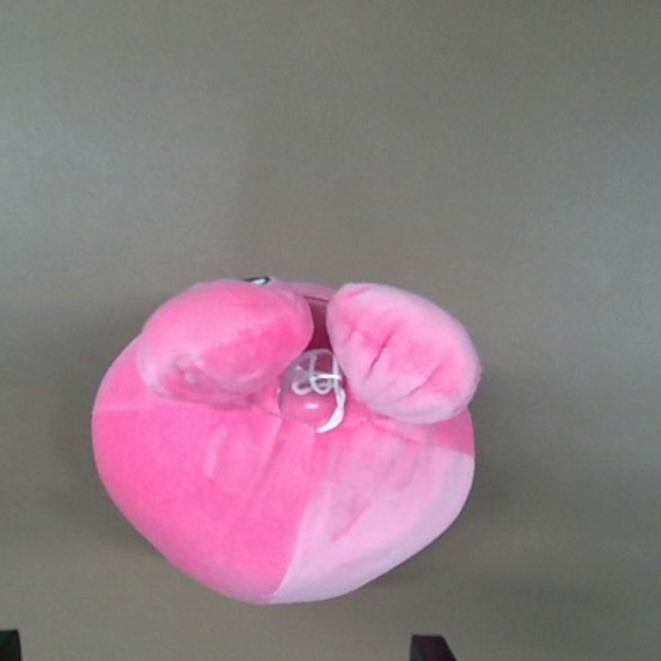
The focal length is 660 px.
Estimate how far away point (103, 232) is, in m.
0.379
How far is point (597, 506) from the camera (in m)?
0.391
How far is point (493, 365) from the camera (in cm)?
38.1
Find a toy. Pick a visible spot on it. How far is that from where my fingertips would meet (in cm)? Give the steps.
Where the fingertips would meet: at (223, 651), depth ≈ 16.4 cm
Toy: at (283, 435), depth ≈ 24.0 cm
Forward = object depth - fingertip depth = 24.0 - 16.4 = 7.6 cm
Right of the fingertips ≈ 1.7 cm
Down from the fingertips ≈ -5.1 cm
Straight-line distance = √(forward² + right² + down²) = √(7.6² + 1.7² + (-5.1)²) = 9.3 cm
